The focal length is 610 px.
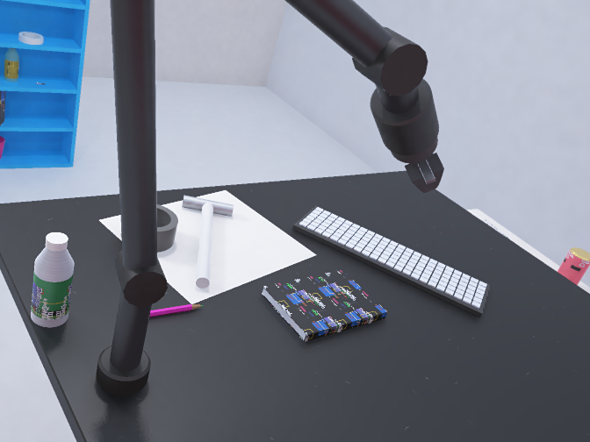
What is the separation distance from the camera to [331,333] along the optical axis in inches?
42.39

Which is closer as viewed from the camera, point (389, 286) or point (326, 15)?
point (326, 15)

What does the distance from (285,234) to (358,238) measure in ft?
0.557

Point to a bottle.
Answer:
[52, 282]

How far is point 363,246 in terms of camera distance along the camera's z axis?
1348 millimetres

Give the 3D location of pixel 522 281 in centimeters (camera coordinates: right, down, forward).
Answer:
(52.8, 14.2, 144.8)

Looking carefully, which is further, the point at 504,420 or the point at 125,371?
the point at 504,420

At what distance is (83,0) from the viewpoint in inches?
103.82

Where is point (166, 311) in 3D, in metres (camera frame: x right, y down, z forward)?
(-0.212, 0.150, 0.992)

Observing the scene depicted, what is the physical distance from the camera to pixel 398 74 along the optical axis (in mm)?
631

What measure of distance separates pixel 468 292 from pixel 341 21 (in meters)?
0.844

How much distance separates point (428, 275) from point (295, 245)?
29.0 centimetres

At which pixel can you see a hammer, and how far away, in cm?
(205, 233), 119.9 cm

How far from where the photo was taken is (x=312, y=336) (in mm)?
1043

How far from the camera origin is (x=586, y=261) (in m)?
1.799

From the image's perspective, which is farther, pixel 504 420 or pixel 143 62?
pixel 504 420

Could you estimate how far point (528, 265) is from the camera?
1532mm

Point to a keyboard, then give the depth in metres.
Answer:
(395, 260), 1.337 metres

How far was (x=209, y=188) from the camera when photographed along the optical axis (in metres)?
1.426

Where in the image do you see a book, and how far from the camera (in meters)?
[323,304], 1.119 meters

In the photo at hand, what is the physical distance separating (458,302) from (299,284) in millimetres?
347
